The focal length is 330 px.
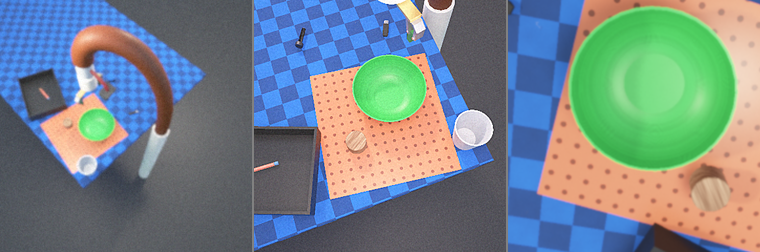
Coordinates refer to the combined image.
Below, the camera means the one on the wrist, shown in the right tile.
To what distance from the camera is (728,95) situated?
1.249 ft

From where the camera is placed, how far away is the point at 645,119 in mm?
438

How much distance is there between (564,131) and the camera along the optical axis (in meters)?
0.458

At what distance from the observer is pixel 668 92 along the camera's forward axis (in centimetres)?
42.5

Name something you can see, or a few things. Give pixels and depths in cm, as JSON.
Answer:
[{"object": "bowl", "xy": [653, 89], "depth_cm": 42.5}, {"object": "cylinder", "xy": [709, 189], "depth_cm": 43.1}]
